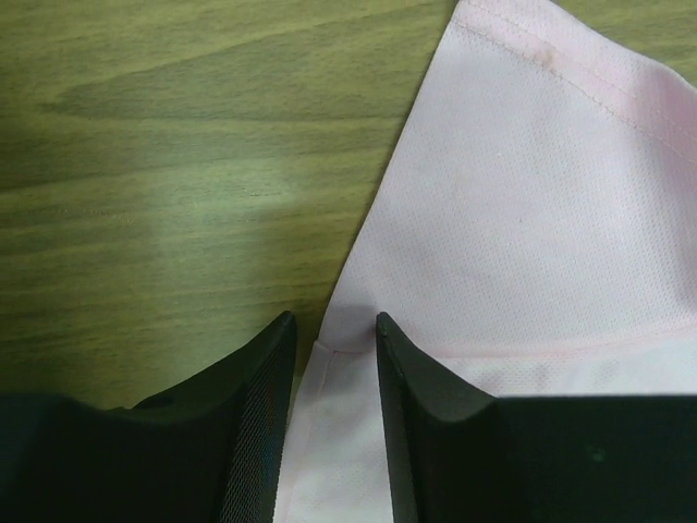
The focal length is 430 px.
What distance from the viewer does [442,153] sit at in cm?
14.4

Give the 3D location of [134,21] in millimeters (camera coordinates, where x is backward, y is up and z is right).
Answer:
(-129, 75, -67)

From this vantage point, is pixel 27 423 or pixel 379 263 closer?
pixel 27 423

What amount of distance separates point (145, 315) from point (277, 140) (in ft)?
0.252

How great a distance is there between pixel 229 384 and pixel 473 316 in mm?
101

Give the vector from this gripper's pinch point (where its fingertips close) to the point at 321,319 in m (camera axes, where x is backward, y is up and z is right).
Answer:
(-0.005, 0.000, -0.004)

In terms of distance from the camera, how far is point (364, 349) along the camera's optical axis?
15.8 centimetres

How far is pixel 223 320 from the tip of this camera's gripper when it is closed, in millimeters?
39

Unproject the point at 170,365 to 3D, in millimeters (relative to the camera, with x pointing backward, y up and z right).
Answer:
(-155, -36, -66)

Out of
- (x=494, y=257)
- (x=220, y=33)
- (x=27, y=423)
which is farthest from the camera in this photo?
(x=494, y=257)

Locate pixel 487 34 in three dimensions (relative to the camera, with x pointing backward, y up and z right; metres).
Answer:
(-0.136, 0.075, 0.044)

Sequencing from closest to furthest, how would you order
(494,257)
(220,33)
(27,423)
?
(27,423), (220,33), (494,257)

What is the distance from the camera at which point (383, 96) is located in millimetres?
139

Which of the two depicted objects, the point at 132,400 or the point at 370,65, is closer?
the point at 370,65

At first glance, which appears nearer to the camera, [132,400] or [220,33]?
[220,33]

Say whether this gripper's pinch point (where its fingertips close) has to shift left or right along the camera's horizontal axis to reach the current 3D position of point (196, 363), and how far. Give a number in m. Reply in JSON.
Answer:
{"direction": "left", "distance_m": 0.050}

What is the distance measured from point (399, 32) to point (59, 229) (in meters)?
0.129

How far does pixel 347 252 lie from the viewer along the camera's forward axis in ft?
0.490

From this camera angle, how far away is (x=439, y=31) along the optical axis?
0.443 feet

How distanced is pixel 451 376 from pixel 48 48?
151 mm

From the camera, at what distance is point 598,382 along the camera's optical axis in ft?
0.548

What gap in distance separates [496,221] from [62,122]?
14.7 centimetres

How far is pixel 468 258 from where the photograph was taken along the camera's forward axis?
0.152m

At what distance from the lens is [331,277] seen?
0.496 feet

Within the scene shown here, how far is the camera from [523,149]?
14.5cm

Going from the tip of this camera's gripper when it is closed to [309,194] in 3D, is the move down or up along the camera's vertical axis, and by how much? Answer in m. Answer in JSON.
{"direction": "up", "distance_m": 0.043}

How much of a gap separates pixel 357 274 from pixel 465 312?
0.140ft
